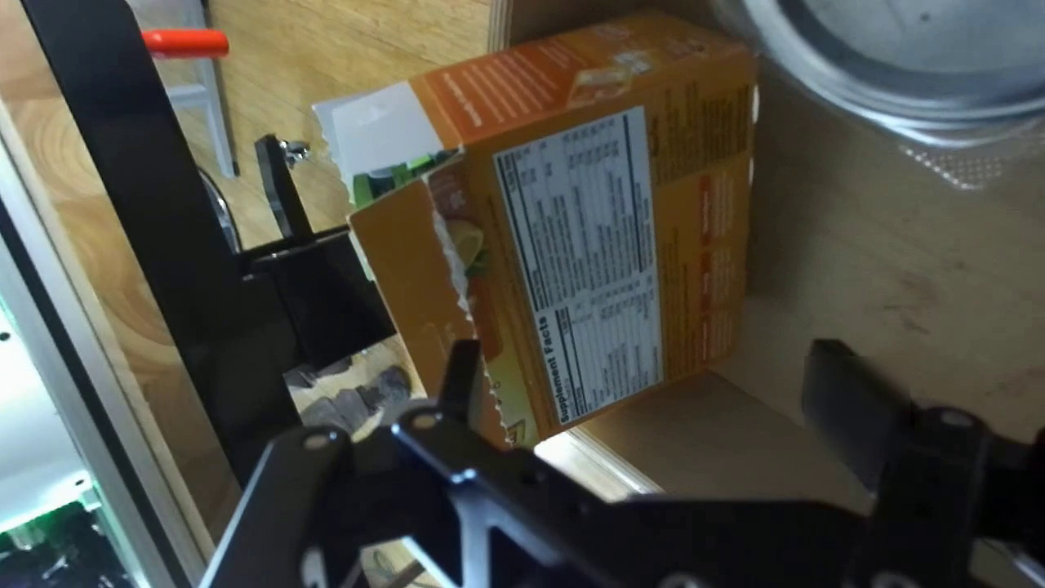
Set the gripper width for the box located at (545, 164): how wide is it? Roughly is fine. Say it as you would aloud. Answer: thirteen centimetres
